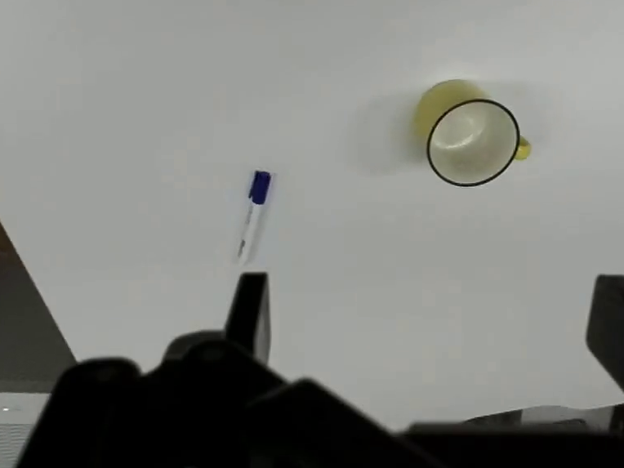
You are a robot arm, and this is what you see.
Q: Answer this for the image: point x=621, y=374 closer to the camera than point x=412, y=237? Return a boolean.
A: True
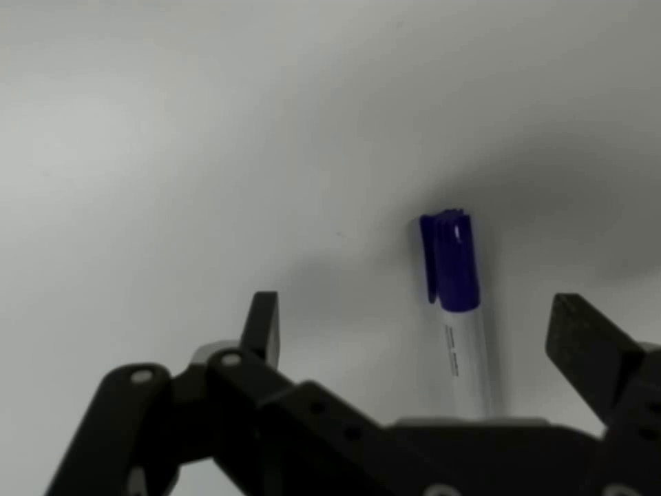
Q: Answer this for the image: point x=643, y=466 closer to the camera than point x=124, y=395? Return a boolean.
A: True
